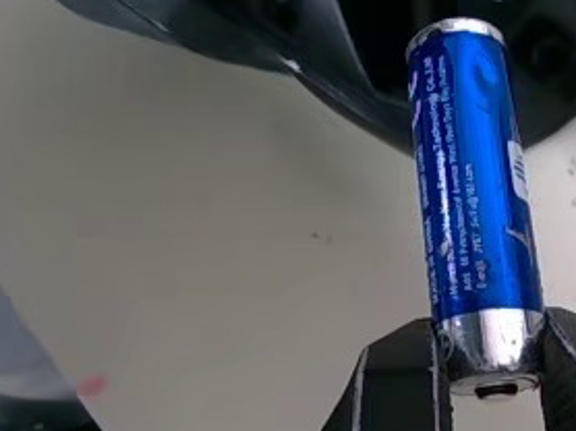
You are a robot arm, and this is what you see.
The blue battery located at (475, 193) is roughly 1.3 centimeters across.
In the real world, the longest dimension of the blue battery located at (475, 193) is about 4.7 centimeters.
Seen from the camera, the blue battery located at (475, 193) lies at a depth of 9.7 centimeters.
